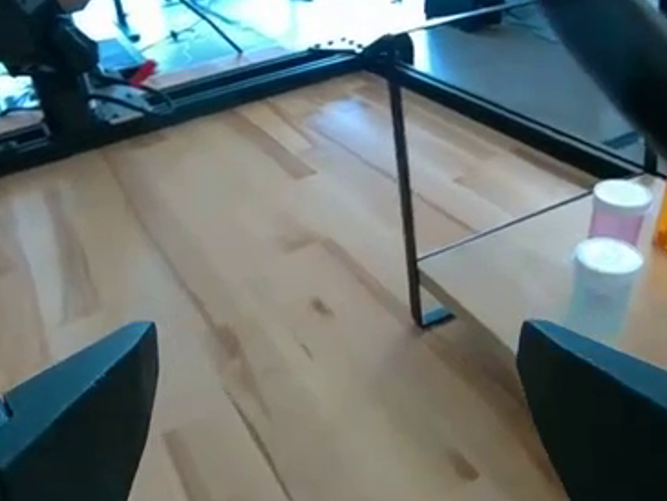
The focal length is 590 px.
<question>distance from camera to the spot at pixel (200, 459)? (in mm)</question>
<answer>317 mm, roughly.</answer>
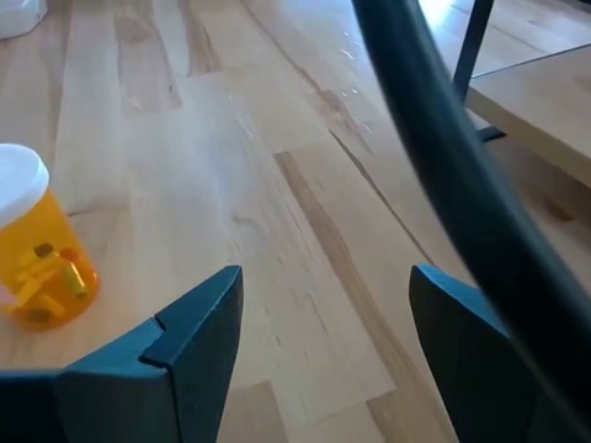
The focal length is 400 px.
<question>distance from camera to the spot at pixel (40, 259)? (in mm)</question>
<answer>152 mm, roughly.</answer>
